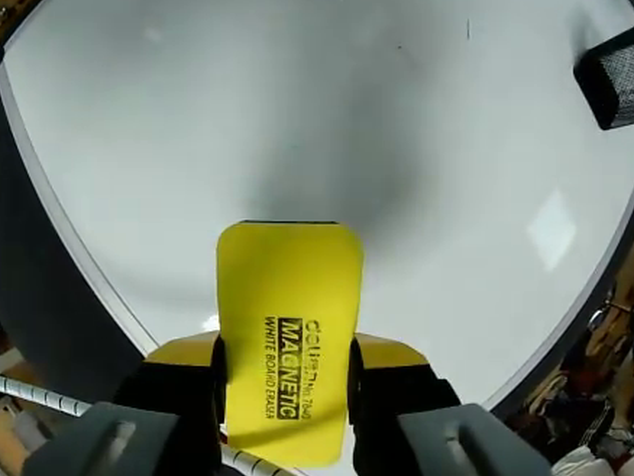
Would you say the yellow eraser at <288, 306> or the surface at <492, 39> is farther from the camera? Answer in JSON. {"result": "surface at <492, 39>"}
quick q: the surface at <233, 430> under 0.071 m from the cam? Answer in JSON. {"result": false}
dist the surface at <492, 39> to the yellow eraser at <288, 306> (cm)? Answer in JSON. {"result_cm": 25.0}
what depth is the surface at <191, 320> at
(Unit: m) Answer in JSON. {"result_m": 0.188}
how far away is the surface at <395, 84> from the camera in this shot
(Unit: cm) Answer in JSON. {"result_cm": 17.9}
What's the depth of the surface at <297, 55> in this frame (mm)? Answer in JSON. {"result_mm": 172}
